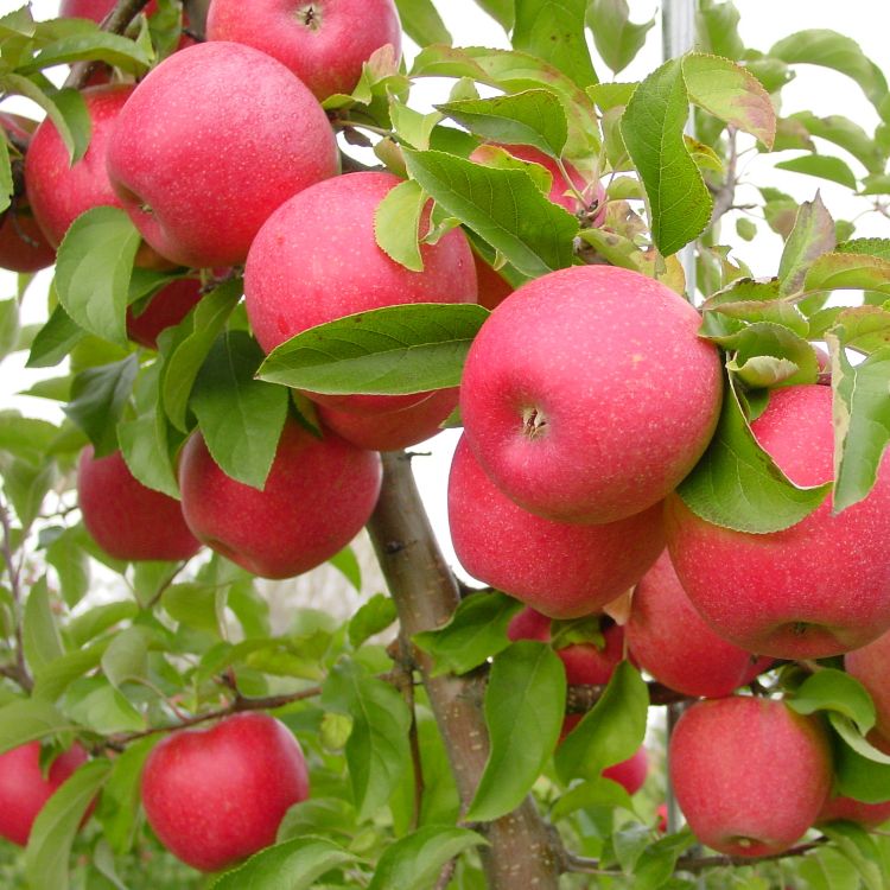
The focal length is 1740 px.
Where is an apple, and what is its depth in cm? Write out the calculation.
Location: (591, 394)
Edges: (489, 475), (693, 309)
Apparent span = sqrt((693 - 489)^2 + (475 - 309)^2) = 263 px
True span: about 8.0 cm
Distance = focal length * true span / apparent span = 1740 * 8.0 / 263 = 52.9 cm
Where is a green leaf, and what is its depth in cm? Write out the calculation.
Location: (379, 350)
Edges: (258, 372), (478, 329)
Apparent span = sqrt((478 - 258)^2 + (372 - 329)^2) = 224 px
True span: about 7.2 cm
Distance = focal length * true span / apparent span = 1740 * 7.2 / 224 = 55.9 cm
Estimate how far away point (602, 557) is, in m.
0.609
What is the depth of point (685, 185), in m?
0.549
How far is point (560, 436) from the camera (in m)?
0.527
